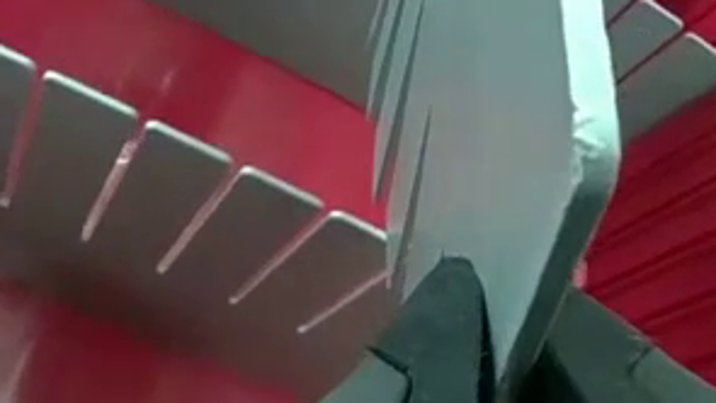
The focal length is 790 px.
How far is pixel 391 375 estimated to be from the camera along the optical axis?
0.070 meters

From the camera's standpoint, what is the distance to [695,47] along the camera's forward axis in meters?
0.365

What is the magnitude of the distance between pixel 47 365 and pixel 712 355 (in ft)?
0.928

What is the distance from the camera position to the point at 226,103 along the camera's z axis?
450 millimetres

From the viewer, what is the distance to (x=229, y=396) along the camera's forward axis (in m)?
0.375

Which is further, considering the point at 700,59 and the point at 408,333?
the point at 700,59

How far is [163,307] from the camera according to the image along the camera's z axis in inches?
13.11

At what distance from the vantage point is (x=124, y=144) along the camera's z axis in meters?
0.241

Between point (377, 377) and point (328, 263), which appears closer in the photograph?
point (377, 377)

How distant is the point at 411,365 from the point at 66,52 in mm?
401

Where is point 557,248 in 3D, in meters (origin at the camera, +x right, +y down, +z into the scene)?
(0.019, 0.004, 0.072)

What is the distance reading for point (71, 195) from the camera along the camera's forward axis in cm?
27.8

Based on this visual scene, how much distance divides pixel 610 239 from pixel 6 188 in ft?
0.947

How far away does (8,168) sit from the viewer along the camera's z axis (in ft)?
0.898

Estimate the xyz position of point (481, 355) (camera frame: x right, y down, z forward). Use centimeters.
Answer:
(1.2, 1.5, 7.7)

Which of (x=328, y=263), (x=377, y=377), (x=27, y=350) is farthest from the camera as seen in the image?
(x=27, y=350)

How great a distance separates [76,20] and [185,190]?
8.98 inches

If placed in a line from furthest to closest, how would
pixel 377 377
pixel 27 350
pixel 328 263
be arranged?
1. pixel 27 350
2. pixel 328 263
3. pixel 377 377

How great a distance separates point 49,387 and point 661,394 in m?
0.337

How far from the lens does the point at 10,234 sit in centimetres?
31.9

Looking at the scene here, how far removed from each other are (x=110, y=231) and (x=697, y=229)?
0.833ft

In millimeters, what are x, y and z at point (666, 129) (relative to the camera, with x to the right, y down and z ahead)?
(165, -38, 407)

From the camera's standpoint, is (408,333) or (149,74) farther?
(149,74)
